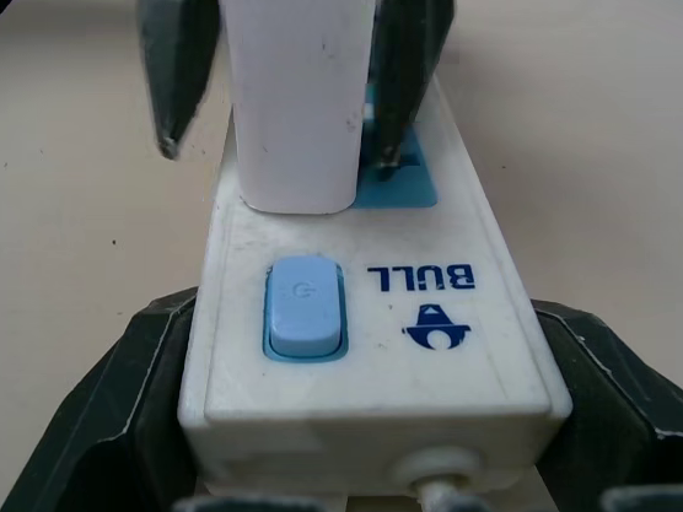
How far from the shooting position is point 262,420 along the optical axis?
0.208 ft

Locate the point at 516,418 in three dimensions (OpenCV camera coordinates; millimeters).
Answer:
(24, 22, 67)

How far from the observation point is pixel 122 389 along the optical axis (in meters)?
0.060

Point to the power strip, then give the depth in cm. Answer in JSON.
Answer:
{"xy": [372, 333], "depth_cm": 7.3}

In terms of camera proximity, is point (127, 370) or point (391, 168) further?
point (391, 168)

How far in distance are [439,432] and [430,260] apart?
0.092ft

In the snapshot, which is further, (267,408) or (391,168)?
(391,168)

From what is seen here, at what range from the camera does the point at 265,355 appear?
6.9cm

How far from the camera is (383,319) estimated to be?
0.246 feet

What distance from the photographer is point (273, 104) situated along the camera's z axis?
7.7 centimetres

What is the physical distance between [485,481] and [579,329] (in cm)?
2.8

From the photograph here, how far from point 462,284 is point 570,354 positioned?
19 mm

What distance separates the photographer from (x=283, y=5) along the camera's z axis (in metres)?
0.068

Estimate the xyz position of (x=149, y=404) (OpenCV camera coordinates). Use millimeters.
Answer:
(-24, 19, 60)

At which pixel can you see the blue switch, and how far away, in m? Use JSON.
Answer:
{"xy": [300, 306], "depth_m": 0.072}

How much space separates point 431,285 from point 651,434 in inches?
1.36

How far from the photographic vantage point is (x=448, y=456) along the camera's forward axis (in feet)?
0.232

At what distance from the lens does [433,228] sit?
8.8 cm
